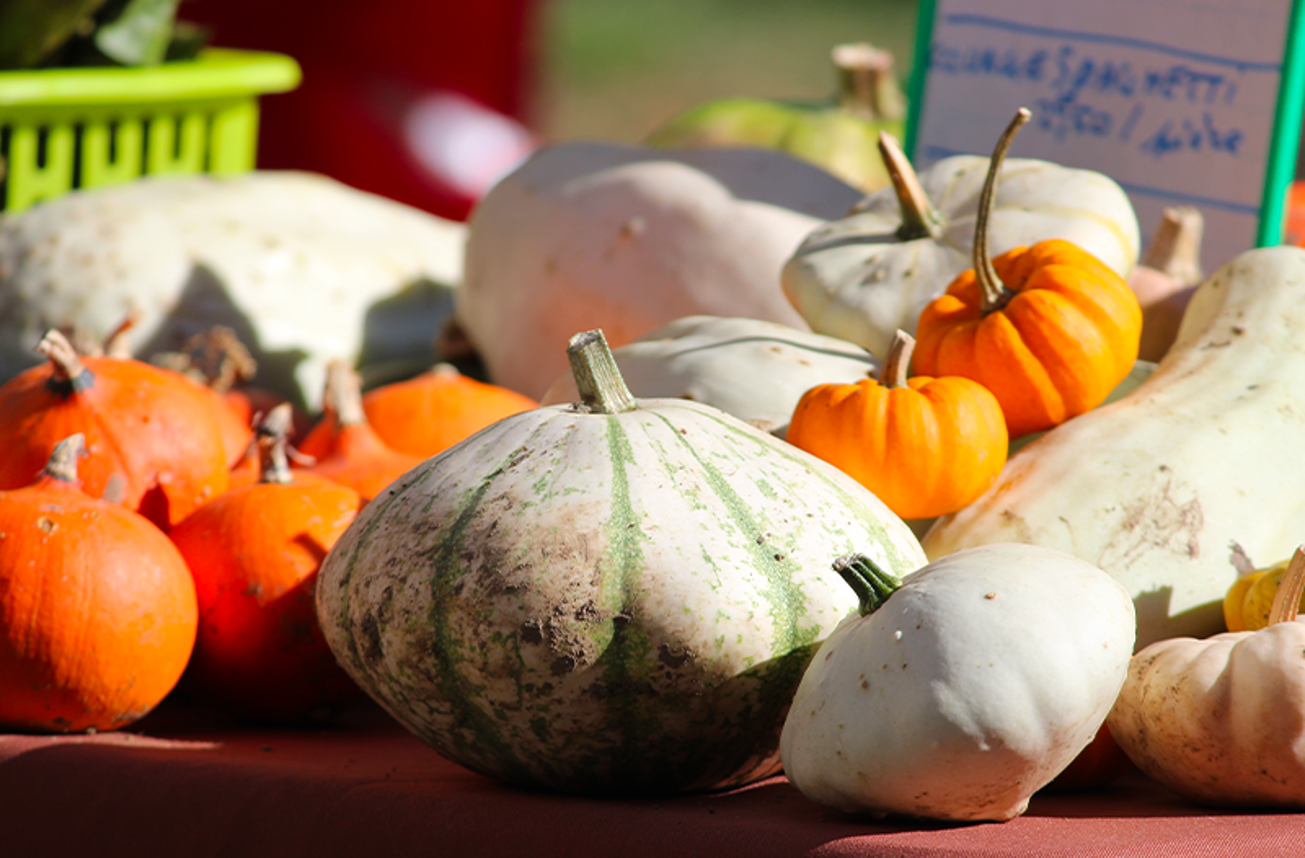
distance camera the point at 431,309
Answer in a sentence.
The point at 431,309 is at a depth of 139.8 centimeters.

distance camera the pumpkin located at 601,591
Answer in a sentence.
The pumpkin located at 601,591 is at a depth of 71.4 centimeters.

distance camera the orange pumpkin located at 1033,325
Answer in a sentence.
The orange pumpkin located at 1033,325 is at a depth of 85.4 centimeters.

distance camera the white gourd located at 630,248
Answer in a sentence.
The white gourd located at 630,248 is at a depth of 116.7 centimeters.

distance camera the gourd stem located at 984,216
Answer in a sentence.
The gourd stem located at 984,216 is at a depth of 86.3 centimeters.

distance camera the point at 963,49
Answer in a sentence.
The point at 963,49 is at a depth of 119.5 centimeters.

